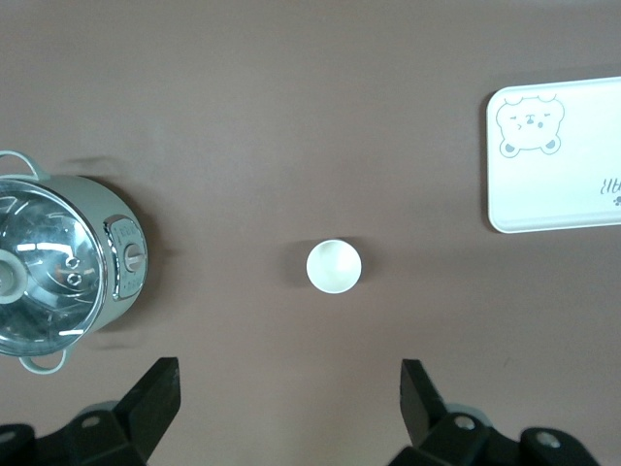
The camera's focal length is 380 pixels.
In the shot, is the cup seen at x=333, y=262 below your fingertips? No.
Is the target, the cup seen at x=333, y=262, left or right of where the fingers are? Right.
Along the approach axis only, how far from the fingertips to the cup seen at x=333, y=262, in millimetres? ~369mm.
